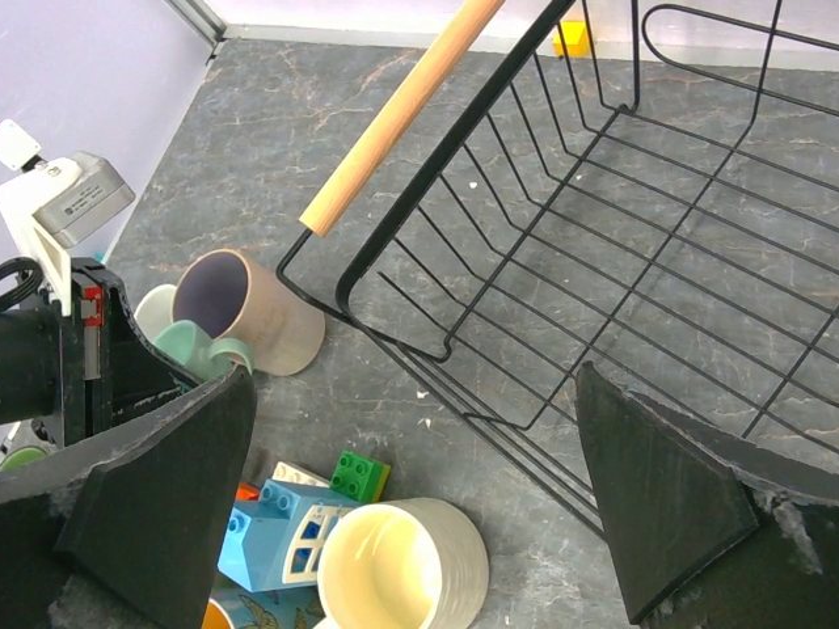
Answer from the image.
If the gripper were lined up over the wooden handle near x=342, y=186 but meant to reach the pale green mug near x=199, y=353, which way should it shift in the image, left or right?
left
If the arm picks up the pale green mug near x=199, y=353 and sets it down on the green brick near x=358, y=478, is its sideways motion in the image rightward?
yes
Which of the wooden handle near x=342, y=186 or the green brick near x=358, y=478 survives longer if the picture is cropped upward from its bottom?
the wooden handle
